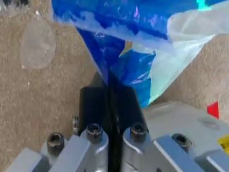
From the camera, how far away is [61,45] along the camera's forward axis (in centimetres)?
37.9

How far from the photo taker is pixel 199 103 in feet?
1.94

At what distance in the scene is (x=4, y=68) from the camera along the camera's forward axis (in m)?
0.33

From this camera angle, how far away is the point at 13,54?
1.093 feet

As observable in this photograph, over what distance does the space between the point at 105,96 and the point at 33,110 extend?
28.6 centimetres

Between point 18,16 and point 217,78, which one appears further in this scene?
point 217,78

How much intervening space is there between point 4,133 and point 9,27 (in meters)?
0.15

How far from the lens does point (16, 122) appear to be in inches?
13.60

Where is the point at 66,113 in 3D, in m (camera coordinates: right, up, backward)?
(-0.101, -0.044, -0.396)

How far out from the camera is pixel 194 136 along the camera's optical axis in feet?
1.08

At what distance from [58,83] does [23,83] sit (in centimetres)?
7.0

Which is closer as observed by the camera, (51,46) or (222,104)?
(51,46)

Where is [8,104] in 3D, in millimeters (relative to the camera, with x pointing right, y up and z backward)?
(-199, -27, -335)

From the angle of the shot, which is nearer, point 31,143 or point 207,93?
point 31,143

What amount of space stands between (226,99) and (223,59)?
0.319ft

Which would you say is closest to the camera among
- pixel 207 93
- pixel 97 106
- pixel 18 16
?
pixel 97 106

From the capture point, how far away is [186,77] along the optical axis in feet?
1.82

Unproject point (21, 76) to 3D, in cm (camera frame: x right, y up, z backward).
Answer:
(-17.7, 1.3, -34.3)

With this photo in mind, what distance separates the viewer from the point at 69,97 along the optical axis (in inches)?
15.62

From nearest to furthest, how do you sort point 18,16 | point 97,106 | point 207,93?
1. point 97,106
2. point 18,16
3. point 207,93

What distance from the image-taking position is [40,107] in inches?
14.45

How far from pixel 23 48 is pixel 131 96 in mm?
293

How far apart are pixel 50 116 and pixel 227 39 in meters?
0.55
